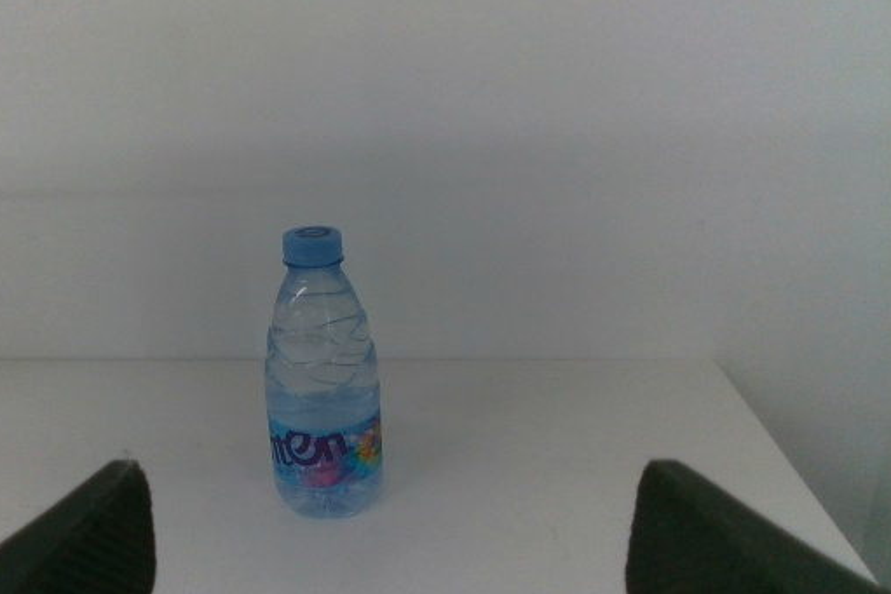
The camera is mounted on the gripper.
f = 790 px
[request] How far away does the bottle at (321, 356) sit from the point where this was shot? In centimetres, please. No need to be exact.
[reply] approx. 42 centimetres
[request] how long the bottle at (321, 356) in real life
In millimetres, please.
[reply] approx. 165 millimetres
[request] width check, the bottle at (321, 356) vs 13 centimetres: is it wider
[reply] nope
